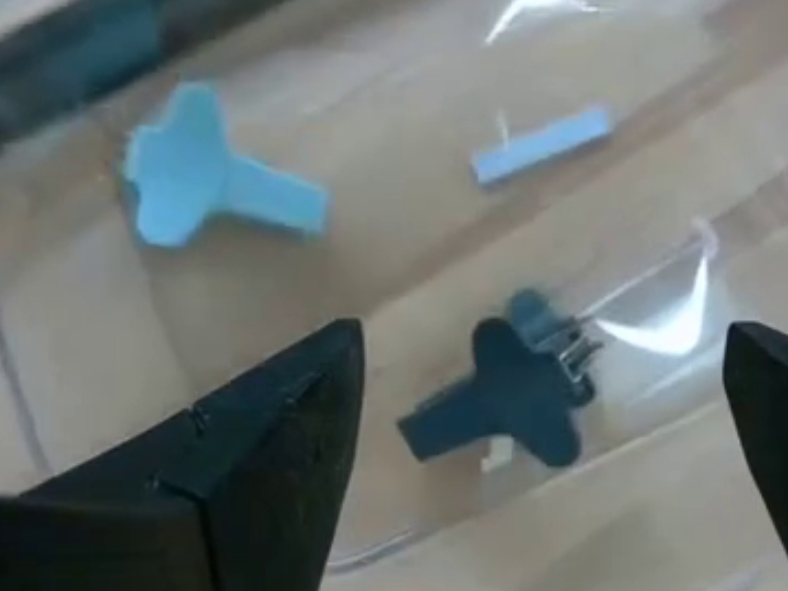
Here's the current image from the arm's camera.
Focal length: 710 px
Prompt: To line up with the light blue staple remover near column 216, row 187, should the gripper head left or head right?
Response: left

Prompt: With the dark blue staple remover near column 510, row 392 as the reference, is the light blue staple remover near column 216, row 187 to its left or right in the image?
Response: left

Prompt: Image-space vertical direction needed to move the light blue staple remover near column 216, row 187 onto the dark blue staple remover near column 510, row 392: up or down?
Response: down

